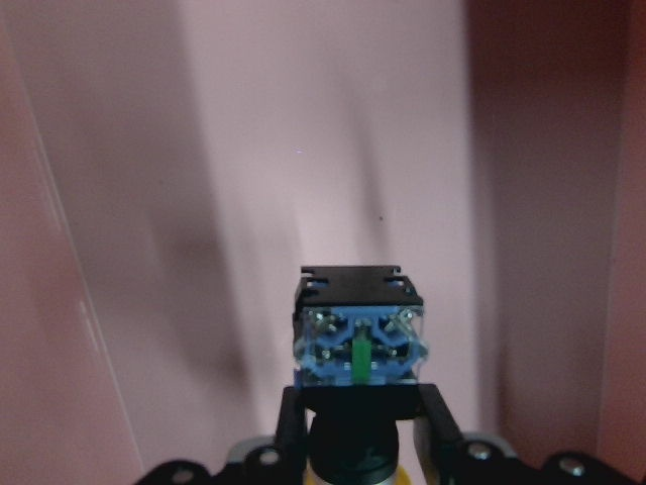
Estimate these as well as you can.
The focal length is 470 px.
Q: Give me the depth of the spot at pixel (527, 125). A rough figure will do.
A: about 0.18 metres
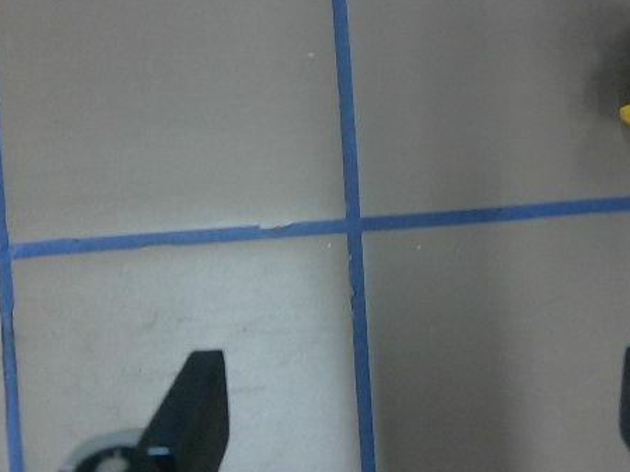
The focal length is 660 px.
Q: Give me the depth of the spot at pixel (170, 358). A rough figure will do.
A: about 0.47 metres
